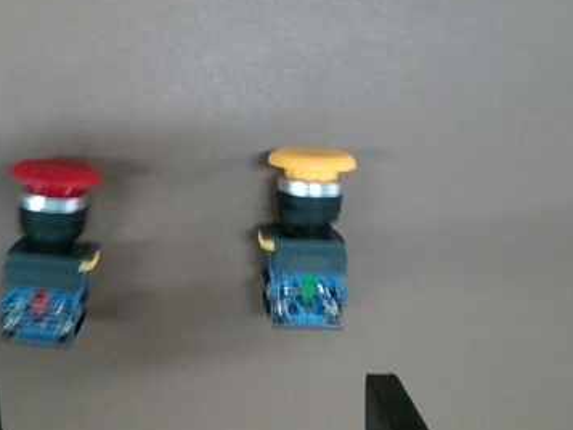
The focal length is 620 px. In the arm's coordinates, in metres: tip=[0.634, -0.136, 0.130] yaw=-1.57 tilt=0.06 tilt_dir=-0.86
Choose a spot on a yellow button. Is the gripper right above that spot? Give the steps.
Yellow button: pixel (305, 249)
Spot straight below the gripper: (185, 261)
Offset right in the picture ≈ 0.055 m
Offset up in the picture ≈ 0.011 m
Picture right, in the arm's axes = (cos(yaw), sin(yaw)) = (cos(-1.57), sin(-1.57)) = (0.001, -1.000)
Picture up, in the arm's axes = (-sin(yaw), cos(yaw)) = (1.000, 0.001)
Move = offset right × picture right + offset up × picture up = 0.055 × (0.001, -1.000) + 0.011 × (1.000, 0.001) = (0.011, -0.055) m
New position = tip + move = (0.634, -0.136) + (0.011, -0.055) = (0.645, -0.191) m
Length of the move = √(0.011² + (-0.055)²) = 0.056 m
Lined up (within 0.02 m)? 0.056 ≥ 0.02, so no
